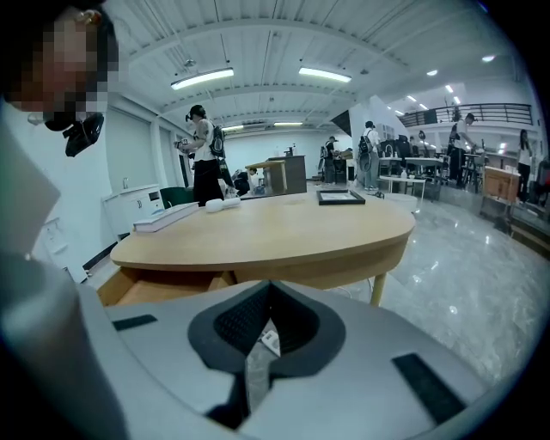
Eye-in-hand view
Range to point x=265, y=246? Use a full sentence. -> The distance between the lens and point x=265, y=246 is 22.1 cm.
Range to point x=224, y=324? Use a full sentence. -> The distance between the lens and point x=224, y=324 is 7.0 cm.
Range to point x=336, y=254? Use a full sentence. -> The distance between the lens and point x=336, y=254 is 18.5 cm.
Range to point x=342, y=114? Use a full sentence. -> The distance between the lens and point x=342, y=114 is 387.7 cm.
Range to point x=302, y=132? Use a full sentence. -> The distance between the lens and point x=302, y=132 is 494.2 cm.
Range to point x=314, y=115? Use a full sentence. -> The distance between the lens and point x=314, y=115 is 420.1 cm.
